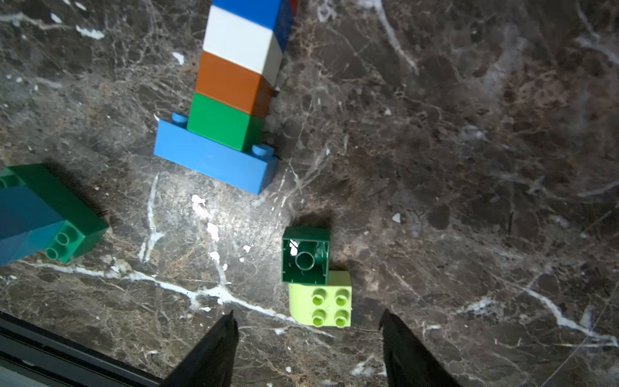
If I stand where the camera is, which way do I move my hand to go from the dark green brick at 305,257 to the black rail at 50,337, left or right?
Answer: left
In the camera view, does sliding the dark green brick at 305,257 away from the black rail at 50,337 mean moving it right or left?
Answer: right
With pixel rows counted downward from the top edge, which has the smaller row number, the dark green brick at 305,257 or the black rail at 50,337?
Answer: the dark green brick
